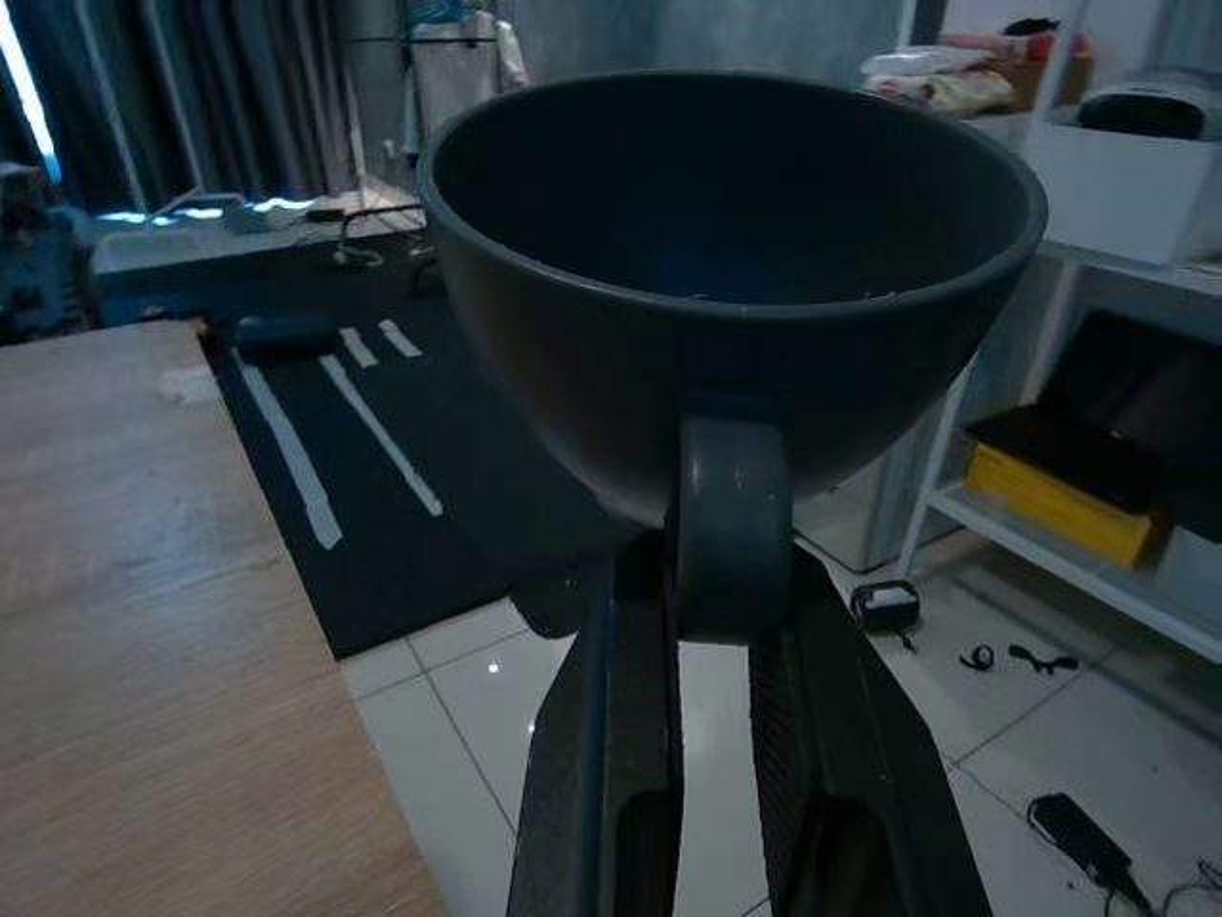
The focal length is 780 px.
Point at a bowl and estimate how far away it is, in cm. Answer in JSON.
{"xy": [736, 251], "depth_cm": 16.0}
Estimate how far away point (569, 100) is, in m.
0.142
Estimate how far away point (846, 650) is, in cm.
8.1
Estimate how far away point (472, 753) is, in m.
0.995
